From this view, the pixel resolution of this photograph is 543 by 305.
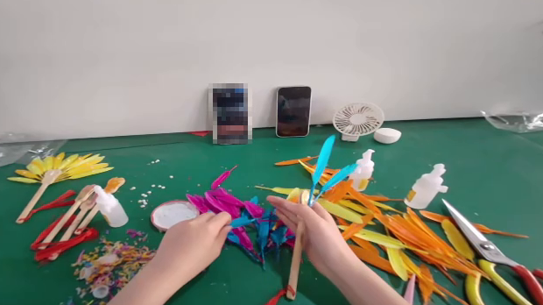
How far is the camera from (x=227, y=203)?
1.467 feet

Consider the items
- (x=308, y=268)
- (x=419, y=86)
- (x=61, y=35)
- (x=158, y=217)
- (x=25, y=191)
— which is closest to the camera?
(x=308, y=268)

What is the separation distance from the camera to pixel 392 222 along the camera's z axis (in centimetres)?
42.8

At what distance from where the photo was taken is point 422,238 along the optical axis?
41.0 cm

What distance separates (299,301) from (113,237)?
27.0 centimetres

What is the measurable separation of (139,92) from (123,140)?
0.541ft

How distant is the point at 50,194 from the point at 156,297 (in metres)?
0.36

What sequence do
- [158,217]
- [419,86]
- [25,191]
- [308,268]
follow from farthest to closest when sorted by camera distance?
[419,86], [25,191], [158,217], [308,268]

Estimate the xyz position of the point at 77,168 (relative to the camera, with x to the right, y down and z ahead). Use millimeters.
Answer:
(-403, 43, 525)

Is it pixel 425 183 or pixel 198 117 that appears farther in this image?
pixel 198 117

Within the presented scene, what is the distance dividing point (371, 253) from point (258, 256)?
14.0cm

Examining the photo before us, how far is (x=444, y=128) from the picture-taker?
0.75 m

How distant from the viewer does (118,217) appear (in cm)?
37.5

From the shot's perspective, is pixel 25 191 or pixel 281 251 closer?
pixel 281 251

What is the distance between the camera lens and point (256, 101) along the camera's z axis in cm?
68.5

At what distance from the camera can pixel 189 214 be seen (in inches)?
16.95

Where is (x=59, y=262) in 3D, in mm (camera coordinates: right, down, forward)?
(-283, 198, 331)

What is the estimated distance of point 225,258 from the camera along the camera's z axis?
0.36 metres

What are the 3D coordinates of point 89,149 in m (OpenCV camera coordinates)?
(-0.435, -0.012, 0.611)

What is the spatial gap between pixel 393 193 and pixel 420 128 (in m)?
0.32

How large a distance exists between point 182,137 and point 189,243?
0.44 m

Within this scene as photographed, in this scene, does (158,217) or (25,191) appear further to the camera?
(25,191)

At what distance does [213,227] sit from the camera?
0.32 meters
